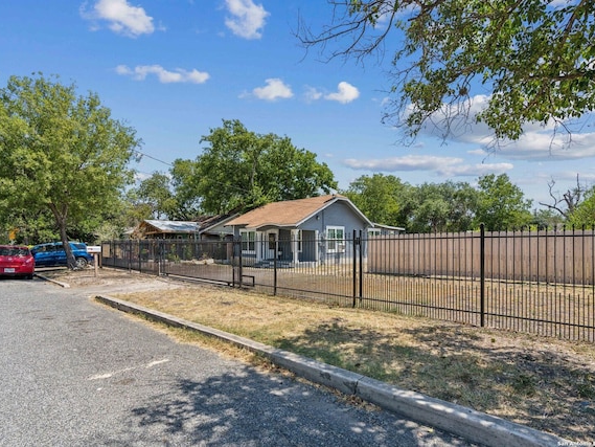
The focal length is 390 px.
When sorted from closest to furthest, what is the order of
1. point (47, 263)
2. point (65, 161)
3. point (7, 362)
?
point (7, 362), point (65, 161), point (47, 263)

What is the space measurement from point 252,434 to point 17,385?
3.12m

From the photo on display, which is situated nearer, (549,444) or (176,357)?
(549,444)

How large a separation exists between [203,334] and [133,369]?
171 cm

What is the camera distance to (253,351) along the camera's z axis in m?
5.70

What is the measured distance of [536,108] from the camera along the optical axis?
20.6 ft

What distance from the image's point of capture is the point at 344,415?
3.76 meters

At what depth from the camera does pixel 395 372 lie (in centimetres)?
453

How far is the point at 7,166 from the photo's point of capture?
1728cm

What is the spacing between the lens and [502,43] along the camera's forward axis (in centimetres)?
579

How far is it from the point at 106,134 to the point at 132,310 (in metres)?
12.7

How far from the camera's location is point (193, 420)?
146 inches

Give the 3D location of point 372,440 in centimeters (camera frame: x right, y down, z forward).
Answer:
(65, 185, 328)

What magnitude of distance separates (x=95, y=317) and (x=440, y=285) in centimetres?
853

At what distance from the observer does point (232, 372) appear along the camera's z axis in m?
5.02

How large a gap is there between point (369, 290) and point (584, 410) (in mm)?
6240

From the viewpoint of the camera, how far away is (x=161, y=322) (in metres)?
8.08

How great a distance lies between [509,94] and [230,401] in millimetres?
6134

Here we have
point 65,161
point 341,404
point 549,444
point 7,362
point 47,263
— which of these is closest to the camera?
point 549,444

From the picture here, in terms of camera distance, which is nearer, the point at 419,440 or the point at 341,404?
the point at 419,440

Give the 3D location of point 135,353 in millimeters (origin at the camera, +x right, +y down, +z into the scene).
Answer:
(-2448, 1964, 5946)

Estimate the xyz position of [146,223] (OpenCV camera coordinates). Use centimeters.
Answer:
(-1333, 0, 3481)

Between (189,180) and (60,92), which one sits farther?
(189,180)
